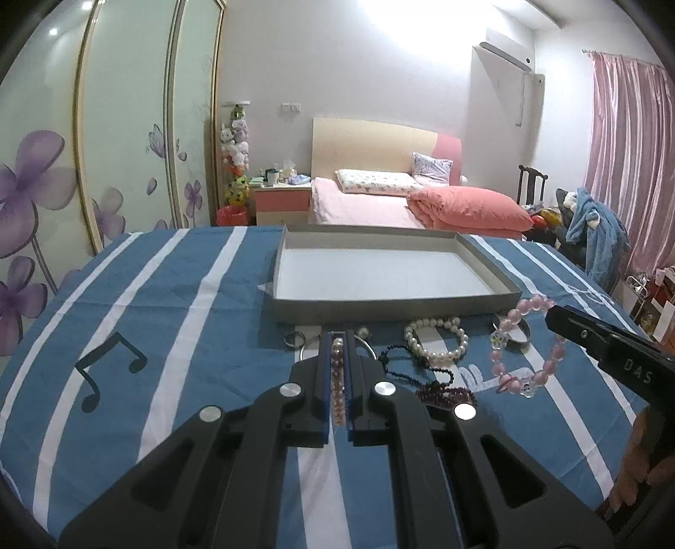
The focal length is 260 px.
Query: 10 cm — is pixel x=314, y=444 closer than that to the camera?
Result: Yes
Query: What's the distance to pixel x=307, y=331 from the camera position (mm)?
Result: 262 mm
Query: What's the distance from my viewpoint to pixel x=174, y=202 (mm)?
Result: 1320 mm
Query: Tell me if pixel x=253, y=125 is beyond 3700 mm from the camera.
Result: No
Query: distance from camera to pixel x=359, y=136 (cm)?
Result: 201.8 cm
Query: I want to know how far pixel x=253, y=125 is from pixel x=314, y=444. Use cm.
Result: 236.4 cm
